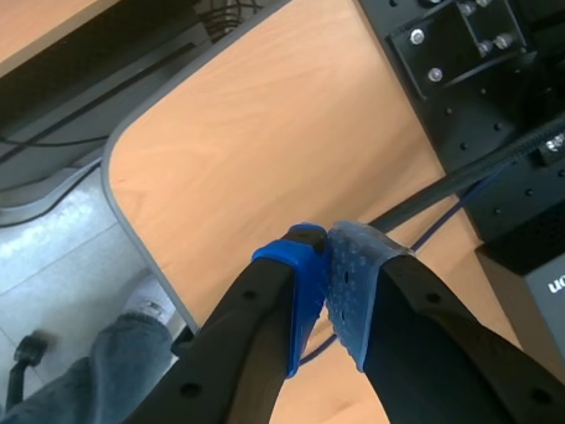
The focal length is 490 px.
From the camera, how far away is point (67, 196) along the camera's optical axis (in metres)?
1.077

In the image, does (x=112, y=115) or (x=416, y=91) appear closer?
(x=416, y=91)

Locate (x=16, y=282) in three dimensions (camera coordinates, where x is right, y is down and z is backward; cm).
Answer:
(-60.8, 16.1, -110.4)

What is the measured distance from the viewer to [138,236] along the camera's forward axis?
0.385 metres

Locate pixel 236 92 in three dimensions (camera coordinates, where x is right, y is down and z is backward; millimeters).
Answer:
(-35, -90, -369)

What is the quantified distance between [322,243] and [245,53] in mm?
275

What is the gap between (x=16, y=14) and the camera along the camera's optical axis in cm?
36.3

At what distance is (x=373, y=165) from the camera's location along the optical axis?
38.4 centimetres

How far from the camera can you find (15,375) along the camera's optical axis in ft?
3.484

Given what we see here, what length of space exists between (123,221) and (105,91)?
25.3 centimetres

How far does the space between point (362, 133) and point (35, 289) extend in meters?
0.995

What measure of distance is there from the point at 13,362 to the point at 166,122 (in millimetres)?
1038

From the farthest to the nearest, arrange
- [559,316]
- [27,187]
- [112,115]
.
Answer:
1. [27,187]
2. [112,115]
3. [559,316]

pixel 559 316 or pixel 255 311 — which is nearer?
pixel 255 311

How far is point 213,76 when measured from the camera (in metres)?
0.366

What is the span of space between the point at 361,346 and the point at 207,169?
28.3 centimetres

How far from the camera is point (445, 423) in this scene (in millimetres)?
78

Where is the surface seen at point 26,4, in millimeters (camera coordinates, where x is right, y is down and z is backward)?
(-190, -154, -362)

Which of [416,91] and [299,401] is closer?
[416,91]

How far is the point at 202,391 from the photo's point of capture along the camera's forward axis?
68mm

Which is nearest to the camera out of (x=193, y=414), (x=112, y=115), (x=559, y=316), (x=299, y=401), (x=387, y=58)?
(x=193, y=414)

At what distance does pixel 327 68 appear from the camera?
37.0cm

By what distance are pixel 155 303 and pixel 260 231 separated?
0.781m
